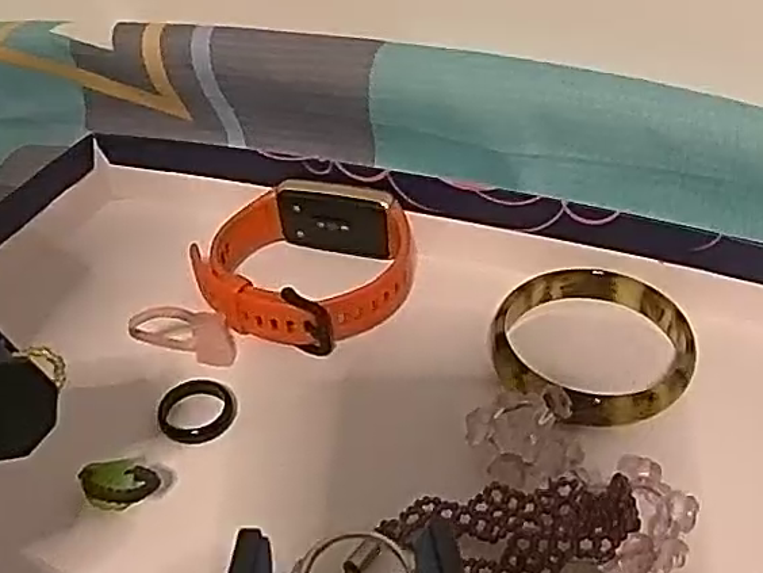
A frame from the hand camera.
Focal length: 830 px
I'm curious how wide the orange watch is. Answer in mm. Answer in JSON.
Answer:
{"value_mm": 68}
